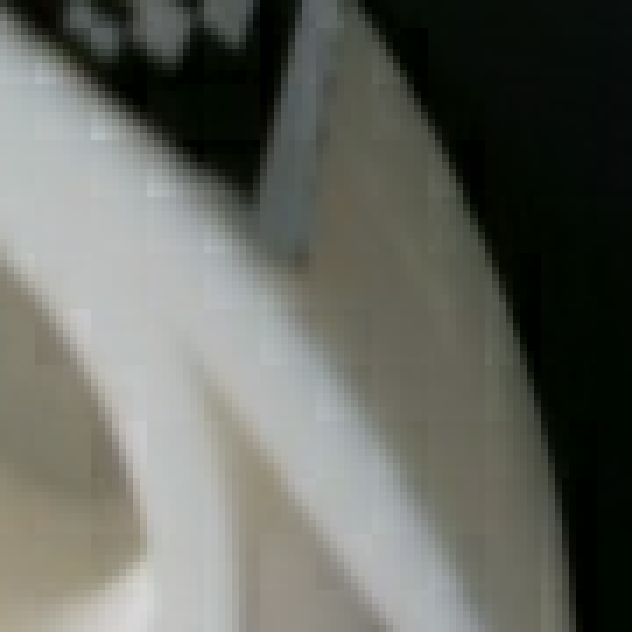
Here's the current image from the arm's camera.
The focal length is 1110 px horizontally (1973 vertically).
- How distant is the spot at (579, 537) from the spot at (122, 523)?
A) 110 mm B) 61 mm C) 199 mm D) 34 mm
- D
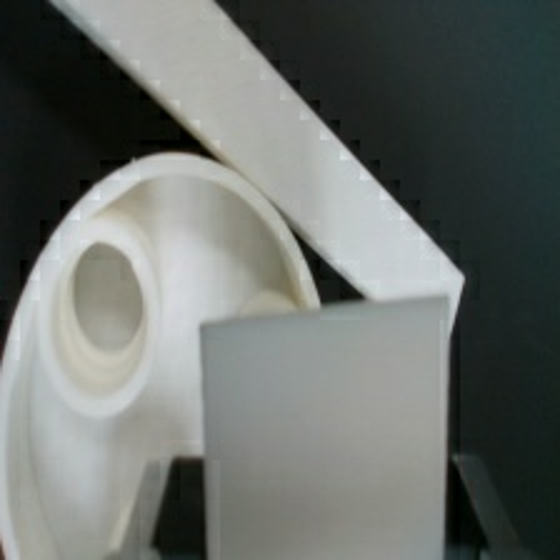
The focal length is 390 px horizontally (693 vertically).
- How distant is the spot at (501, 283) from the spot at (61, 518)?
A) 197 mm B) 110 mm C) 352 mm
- A
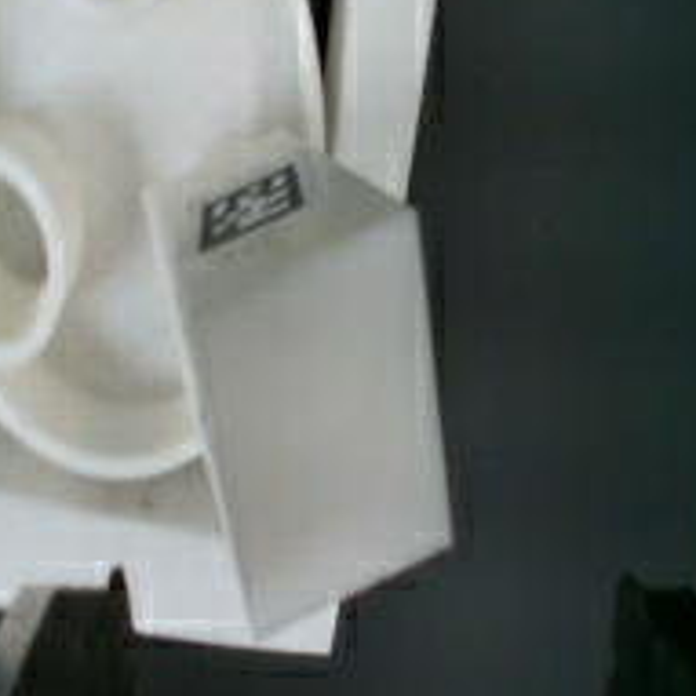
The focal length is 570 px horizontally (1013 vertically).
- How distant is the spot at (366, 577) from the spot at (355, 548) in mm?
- 4 mm
